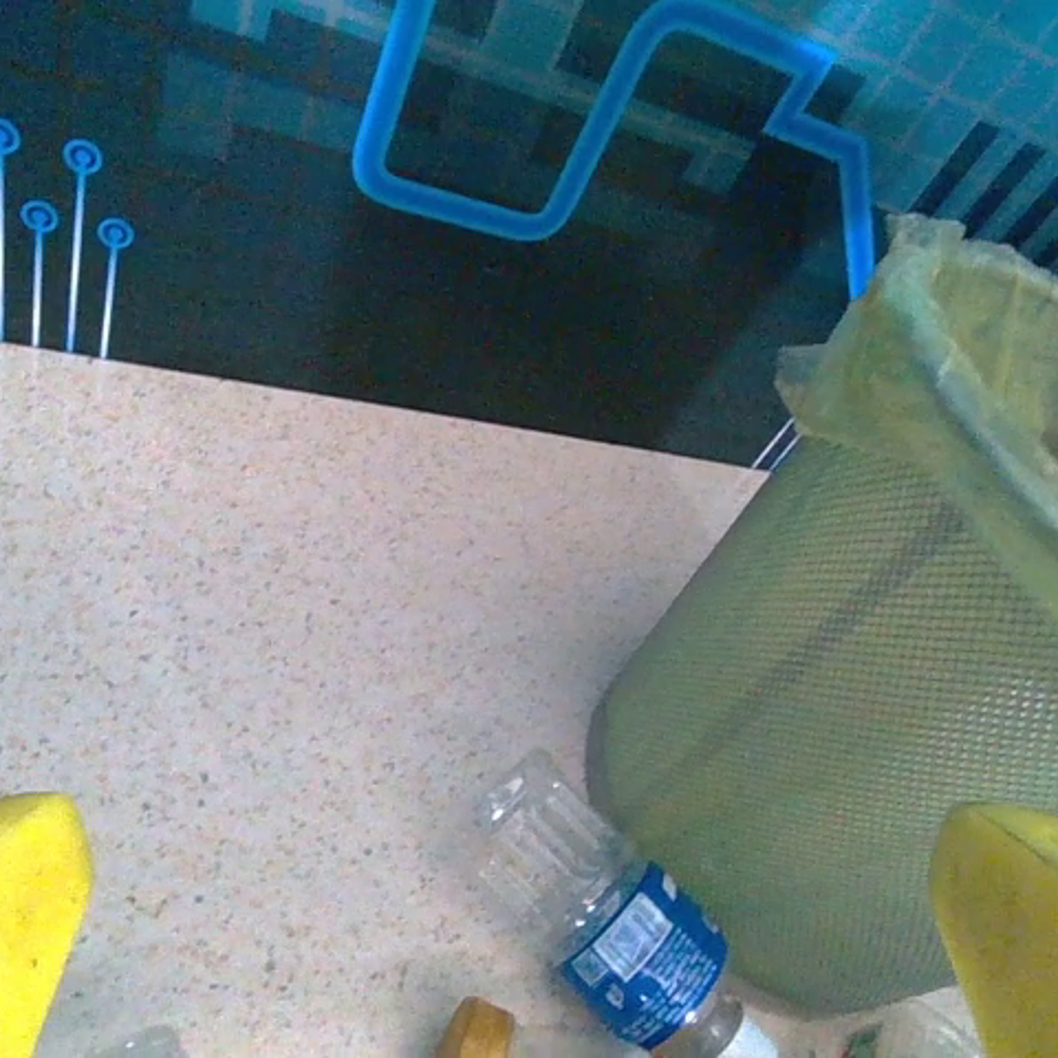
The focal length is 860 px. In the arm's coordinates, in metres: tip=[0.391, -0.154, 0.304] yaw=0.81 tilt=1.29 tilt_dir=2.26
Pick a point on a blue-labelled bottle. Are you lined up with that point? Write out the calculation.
Blue-labelled bottle: pixel (640, 946)
Where the gripper would land, going straight down: below the picture
Gap right in the picture ≈ 0.159 m
Gap up in the picture ≈ 0.085 m
Picture right, in the arm's axes = (cos(yaw), sin(yaw)) = (cos(0.81), sin(0.81)) = (0.689, 0.724)
Picture up, in the arm's axes = (-sin(yaw), cos(yaw)) = (-0.724, 0.689)
Move = gap right * picture right + gap up * picture up = 0.159 * (0.689, 0.724) + 0.085 * (-0.724, 0.689) = (0.048, 0.174) m
Goal = tip + move = (0.391, -0.154) + (0.048, 0.174) = (0.439, 0.020) m
Length of the move = sqrt(0.048^2 + 0.174^2) = 0.180 m
Lined up (within 0.02 m)? 0.180 >= 0.02, so no
